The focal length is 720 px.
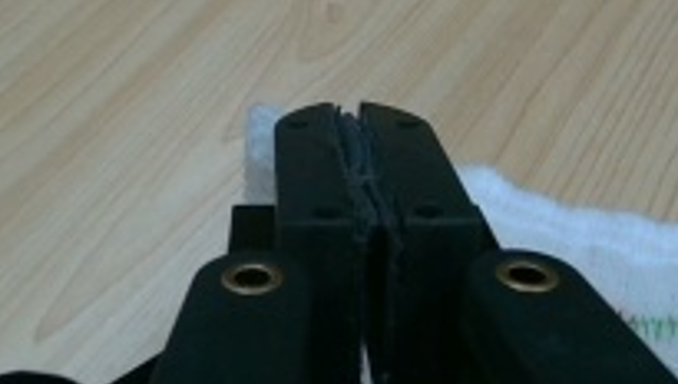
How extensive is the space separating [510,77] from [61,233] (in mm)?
142

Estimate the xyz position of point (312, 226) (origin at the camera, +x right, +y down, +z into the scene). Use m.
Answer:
(-0.003, 0.004, 0.084)

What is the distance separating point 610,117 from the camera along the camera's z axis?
0.218 meters

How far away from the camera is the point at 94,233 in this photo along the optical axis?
196 mm

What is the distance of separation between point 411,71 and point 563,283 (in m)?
0.159

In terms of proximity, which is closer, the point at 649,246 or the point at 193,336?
the point at 193,336

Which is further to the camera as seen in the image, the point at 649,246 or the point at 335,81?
the point at 335,81

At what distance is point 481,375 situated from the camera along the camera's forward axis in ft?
0.266

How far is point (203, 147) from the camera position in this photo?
21.2cm

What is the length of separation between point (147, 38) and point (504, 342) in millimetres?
198

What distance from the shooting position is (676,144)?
0.697ft

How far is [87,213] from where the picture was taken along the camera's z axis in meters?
0.200

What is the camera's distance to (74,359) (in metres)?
0.176

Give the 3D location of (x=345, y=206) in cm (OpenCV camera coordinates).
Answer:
(0.1, 0.2, 8.7)

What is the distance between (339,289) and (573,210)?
0.432 ft

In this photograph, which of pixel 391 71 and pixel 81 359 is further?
pixel 391 71

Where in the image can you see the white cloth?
[259, 140]

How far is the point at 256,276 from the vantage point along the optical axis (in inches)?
3.06
